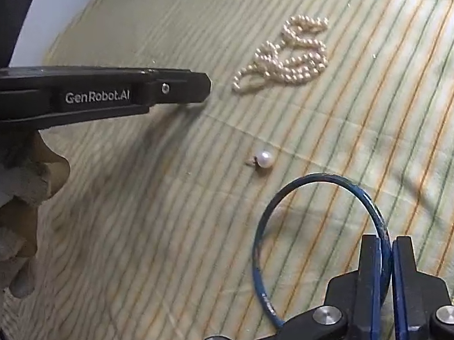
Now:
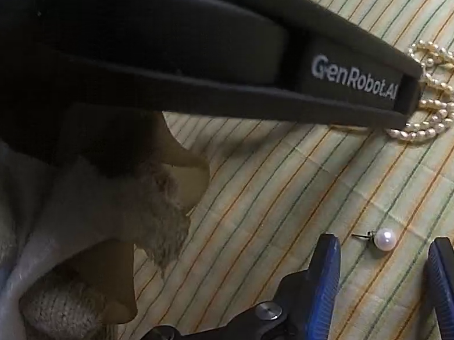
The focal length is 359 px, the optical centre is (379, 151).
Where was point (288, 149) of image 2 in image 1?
[203, 116]
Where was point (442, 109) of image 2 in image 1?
[305, 62]
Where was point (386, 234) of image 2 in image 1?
[265, 155]
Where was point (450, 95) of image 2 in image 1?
[312, 51]
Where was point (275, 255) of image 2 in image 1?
[198, 191]
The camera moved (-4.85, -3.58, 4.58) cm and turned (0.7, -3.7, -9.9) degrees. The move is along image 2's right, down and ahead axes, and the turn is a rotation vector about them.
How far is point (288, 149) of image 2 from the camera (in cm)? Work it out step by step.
In image 1: (203, 116)
Lens distortion: too large to triangulate
Depth: about 16.4 cm
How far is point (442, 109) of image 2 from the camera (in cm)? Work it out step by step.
In image 1: (305, 62)
Lens distortion: small
Without the rotation = (305, 62) rotated by (-0.7, 3.7, 9.9) degrees = (345, 58)
Disparity in x = 345 - 442 = -97 px
Pixels from centre = 345 - 379 = -34 px
Depth = (focal length * move right - pixels from centre * move ahead) / disparity = (359 * (-4.85) - (-34) * 4.58) / (-97) = (-1741.15 - (-155.72)) / (-97) = -1585.43 / (-97) = 16.3 cm
